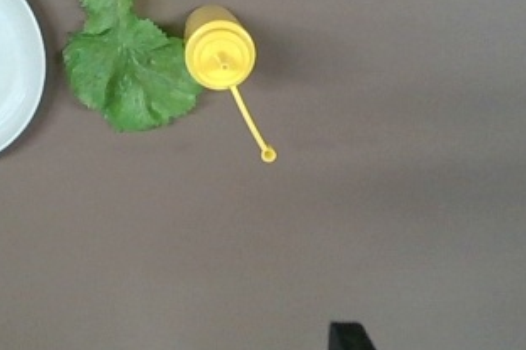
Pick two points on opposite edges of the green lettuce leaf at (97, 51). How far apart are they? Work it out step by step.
Actual span ≈ 8.6 cm
Edge pixels: (66, 66), (153, 25)
Apparent span = sqrt((153 - 66)^2 + (66 - 25)^2) = 96 px
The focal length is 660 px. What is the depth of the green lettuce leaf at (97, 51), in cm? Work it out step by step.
Distance = focal length * actual span / apparent span = 660 * 8.6 / 96 = 59.1 cm
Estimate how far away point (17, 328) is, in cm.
64.9
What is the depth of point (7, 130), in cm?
58.0
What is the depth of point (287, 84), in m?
0.588
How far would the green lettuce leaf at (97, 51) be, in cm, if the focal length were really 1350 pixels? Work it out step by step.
Distance = focal length * actual span / apparent span = 1350 * 8.6 / 96 = 120.9 cm
